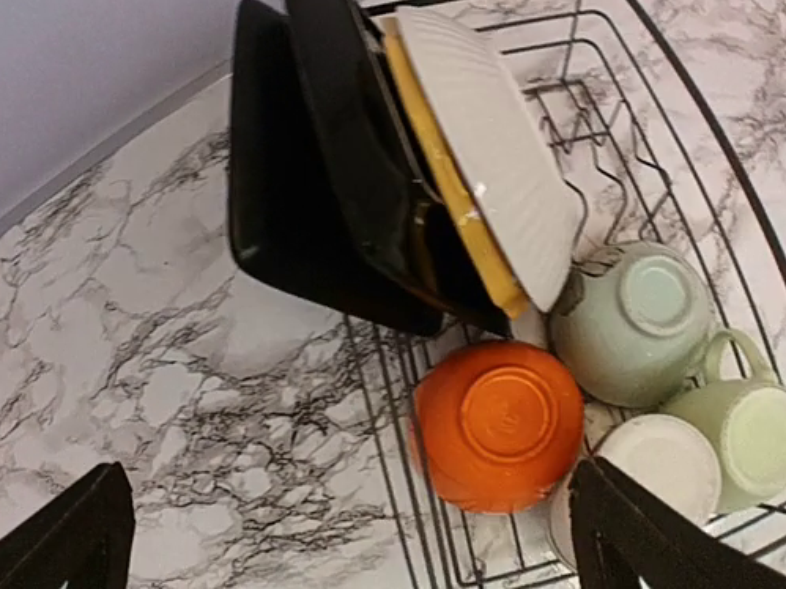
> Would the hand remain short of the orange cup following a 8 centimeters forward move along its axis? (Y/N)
Y.
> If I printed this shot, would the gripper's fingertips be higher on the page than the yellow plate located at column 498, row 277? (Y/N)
N.
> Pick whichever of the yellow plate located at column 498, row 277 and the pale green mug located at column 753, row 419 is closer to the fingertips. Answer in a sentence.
The yellow plate is nearest.
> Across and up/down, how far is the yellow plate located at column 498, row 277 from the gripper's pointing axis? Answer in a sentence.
Shift 7 centimeters right and 4 centimeters down.
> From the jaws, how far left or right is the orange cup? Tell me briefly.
Close to 8 centimeters right.
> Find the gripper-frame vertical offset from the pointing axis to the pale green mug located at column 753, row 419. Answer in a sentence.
Move the gripper 8 centimeters down.
